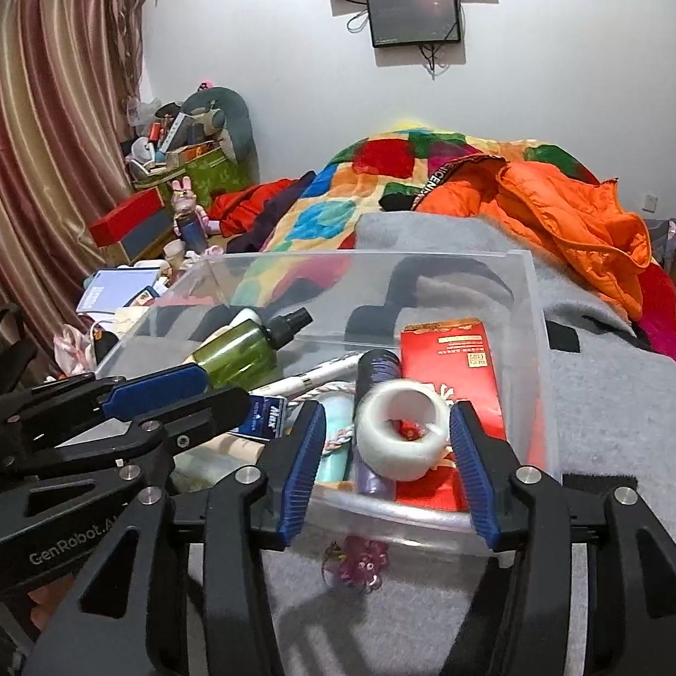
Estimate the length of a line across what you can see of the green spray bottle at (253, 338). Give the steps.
Physical size ≈ 4.2 cm
Opposite edges: (242, 321), (273, 371)
Apparent size = √((273 − 242)² + (371 − 321)²) = 59 px
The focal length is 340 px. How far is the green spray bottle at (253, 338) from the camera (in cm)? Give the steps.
Depth = focal length × physical size / apparent size = 340 × 4.2 / 59 = 24.2 cm
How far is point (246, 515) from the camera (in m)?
0.062
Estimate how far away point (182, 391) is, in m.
0.147
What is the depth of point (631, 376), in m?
0.196
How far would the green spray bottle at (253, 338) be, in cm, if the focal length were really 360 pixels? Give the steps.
Depth = focal length × physical size / apparent size = 360 × 4.2 / 59 = 25.6 cm
